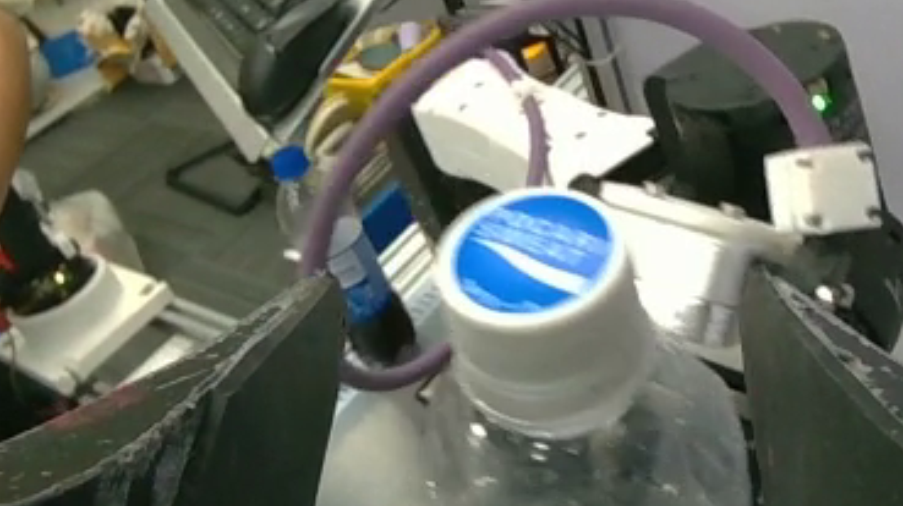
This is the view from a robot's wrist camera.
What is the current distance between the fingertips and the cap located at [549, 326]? about 1.6 cm
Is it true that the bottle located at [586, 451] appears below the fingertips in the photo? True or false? true
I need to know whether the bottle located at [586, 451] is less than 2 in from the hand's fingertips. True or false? true
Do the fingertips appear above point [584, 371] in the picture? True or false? true
